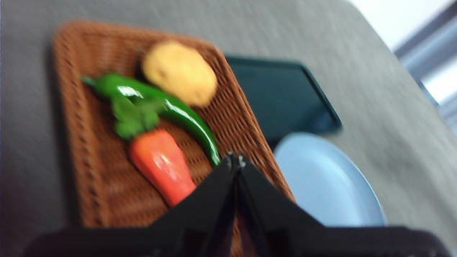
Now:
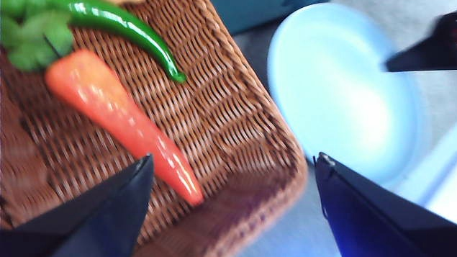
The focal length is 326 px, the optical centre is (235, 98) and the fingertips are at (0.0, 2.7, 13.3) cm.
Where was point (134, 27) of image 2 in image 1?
[196, 123]
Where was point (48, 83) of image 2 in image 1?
[134, 148]
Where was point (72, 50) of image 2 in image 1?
[156, 129]
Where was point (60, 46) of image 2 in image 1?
[149, 124]
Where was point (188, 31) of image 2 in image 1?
[233, 133]
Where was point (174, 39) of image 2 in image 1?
[222, 139]
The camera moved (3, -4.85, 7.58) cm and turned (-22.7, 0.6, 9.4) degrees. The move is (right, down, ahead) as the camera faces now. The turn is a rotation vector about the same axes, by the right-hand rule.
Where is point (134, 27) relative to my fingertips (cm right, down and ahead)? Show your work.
Match in image 1: (196, 123)
Lens distortion: small
Corrected for the turn = (196, 123) rotated by (22.7, -0.6, -9.4) degrees = (184, -2)
Shift in x = 184 - 134 = 50 px
Pixels from centre = 184 - 235 = -51 px
Depth = (focal length * move right - pixels from centre * move ahead) / shift = (326 * 3 - (-51) * 7.58) / 50 = (978 - (-386.58)) / 50 = 1364.58 / 50 = 27.3 cm
Right of the camera = (x - centre x) * depth / focal length = (134 - 235) * 27.3 / 326 = -8.5 cm
Down from the camera = (y - centre y) * depth / focal length = (27 - 98) * 27.3 / 326 = -5.9 cm
Offset = (right, down, depth) - fingertips = (-8.5, -5.9, 27.3) - (0.0, 2.7, 13.3) = (-8.5, -8.6, 14.0) cm
Between the fingers? no
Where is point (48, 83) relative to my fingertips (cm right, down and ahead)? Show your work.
Match in image 1: (134, 148)
Lens distortion: small
Corrected for the turn = (134, 148) rotated by (22.7, -0.6, -9.4) degrees = (128, 34)
Shift in x = 128 - 48 = 80 px
Pixels from centre = 128 - 235 = -107 px
Depth = (focal length * move right - pixels from centre * move ahead) / shift = (326 * 3 - (-107) * 7.58) / 80 = (978 - (-811.06)) / 80 = 1789.06 / 80 = 22.4 cm
Right of the camera = (x - centre x) * depth / focal length = (48 - 235) * 22.4 / 326 = -12.8 cm
Down from the camera = (y - centre y) * depth / focal length = (83 - 98) * 22.4 / 326 = -1.0 cm
Offset = (right, down, depth) - fingertips = (-12.8, -1.0, 22.4) - (0.0, 2.7, 13.3) = (-12.8, -3.7, 9.1) cm
Between the fingers? no
